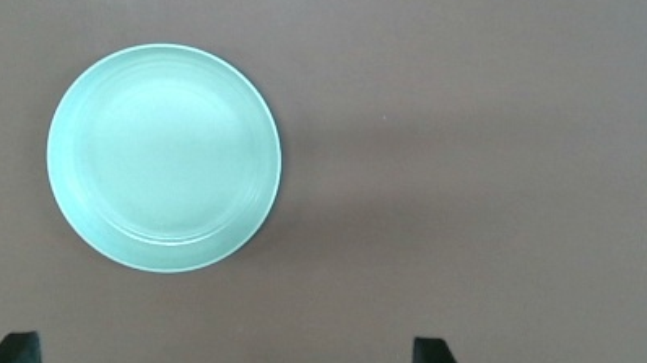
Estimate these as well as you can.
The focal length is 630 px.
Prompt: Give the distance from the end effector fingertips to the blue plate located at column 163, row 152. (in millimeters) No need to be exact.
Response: 401 mm.

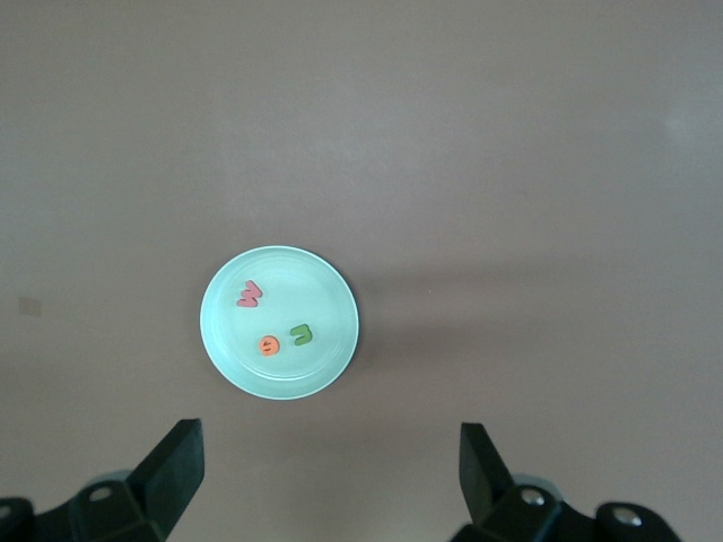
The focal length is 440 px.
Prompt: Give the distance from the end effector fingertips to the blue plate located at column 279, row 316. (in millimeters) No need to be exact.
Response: 413 mm.

